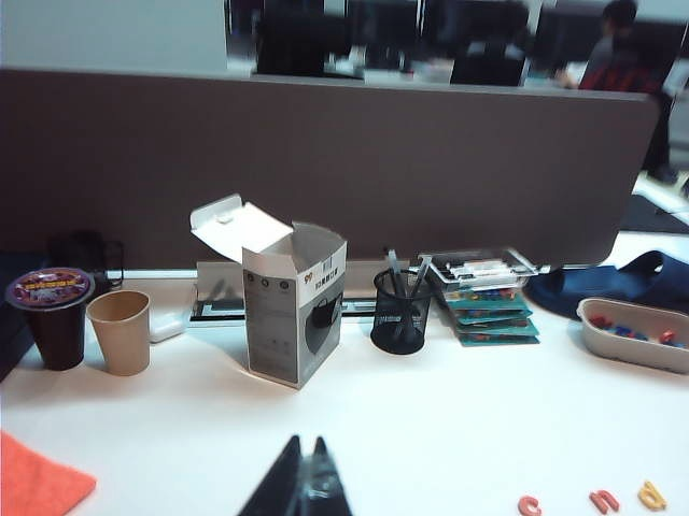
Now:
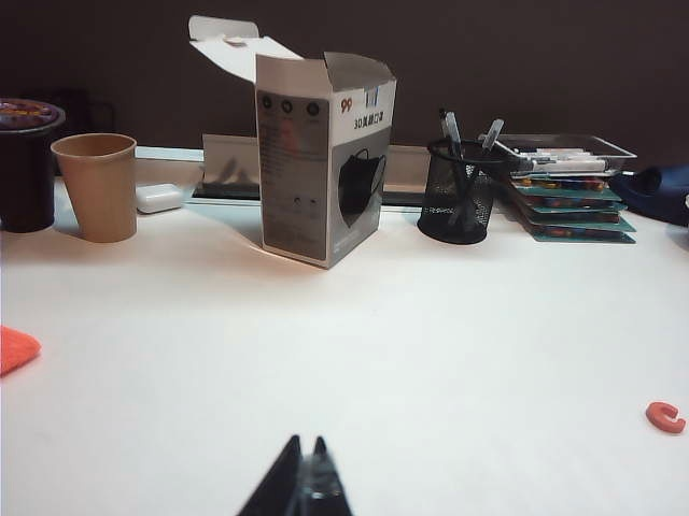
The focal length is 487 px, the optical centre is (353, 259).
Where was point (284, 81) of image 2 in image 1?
[262, 267]
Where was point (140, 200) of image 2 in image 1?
[152, 333]
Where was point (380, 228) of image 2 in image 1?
[341, 342]
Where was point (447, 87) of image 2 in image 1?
[392, 215]
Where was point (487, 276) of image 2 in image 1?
[421, 386]
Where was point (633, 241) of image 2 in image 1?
[539, 342]
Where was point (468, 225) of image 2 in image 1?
[409, 337]
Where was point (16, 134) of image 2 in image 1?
[62, 308]
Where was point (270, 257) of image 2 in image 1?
[255, 380]
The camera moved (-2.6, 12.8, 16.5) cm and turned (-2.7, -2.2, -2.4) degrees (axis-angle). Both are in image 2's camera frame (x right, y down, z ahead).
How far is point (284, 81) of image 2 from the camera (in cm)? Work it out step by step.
In image 1: (262, 267)
Lens distortion: small
With the camera's turn undone = (262, 267) rotated by (2.7, 2.2, 2.4) degrees = (281, 241)
Parallax in y = 241 - 81 = 160 px
Pixels from centre = 241 - 259 = -18 px
Depth = (focal length * move down - pixels from centre * move ahead) / parallax = (487 * 12.8 - (-18) * 16.5) / 160 = (6233.6 - (-297)) / 160 = 6530.6 / 160 = 40.8 cm
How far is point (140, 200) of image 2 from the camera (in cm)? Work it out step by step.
In image 1: (152, 333)
Lens distortion: small
With the camera's turn undone = (152, 333) rotated by (2.7, 2.2, 2.4) degrees = (172, 301)
Parallax in y = 301 - 200 = 101 px
Pixels from centre = 301 - 259 = 42 px
Depth = (focal length * move down - pixels from centre * move ahead) / parallax = (487 * 12.8 - 42 * 16.5) / 101 = (6233.6 - 693) / 101 = 5540.6 / 101 = 54.9 cm
